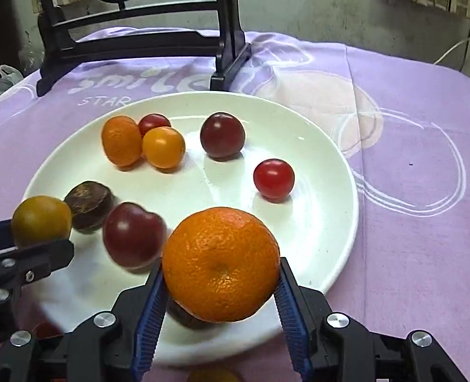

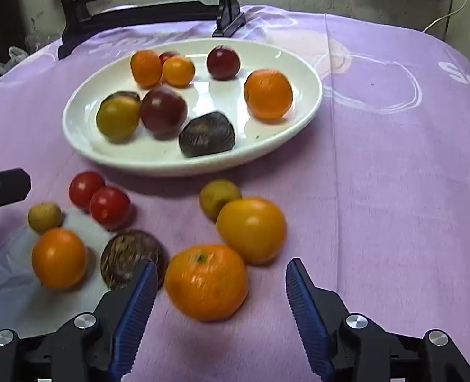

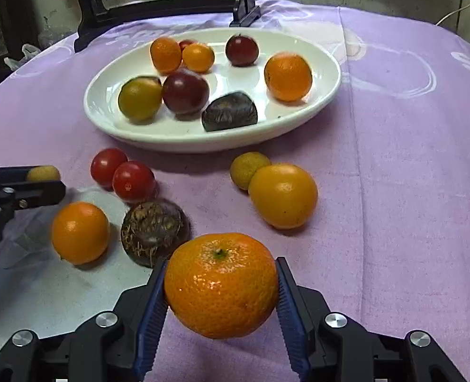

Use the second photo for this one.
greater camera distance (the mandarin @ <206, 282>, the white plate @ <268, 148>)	white plate
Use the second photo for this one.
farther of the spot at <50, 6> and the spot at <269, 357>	spot at <50, 6>
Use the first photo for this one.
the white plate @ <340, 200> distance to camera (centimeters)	19
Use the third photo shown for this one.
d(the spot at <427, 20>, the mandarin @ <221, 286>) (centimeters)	117
